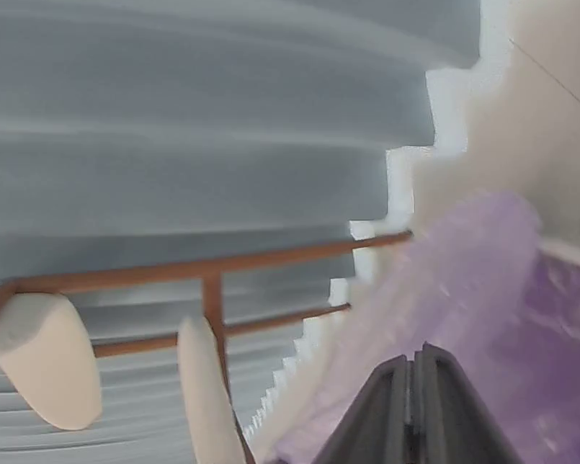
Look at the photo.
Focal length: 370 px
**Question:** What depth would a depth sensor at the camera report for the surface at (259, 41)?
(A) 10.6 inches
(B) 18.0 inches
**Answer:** (B)

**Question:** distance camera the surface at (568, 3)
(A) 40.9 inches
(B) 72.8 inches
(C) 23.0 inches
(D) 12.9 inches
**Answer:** (D)

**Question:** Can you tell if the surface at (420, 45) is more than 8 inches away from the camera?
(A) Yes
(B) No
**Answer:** (A)

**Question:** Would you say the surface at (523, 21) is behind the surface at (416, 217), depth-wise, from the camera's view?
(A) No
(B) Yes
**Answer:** (A)

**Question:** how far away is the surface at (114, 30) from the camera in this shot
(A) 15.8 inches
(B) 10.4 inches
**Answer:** (A)

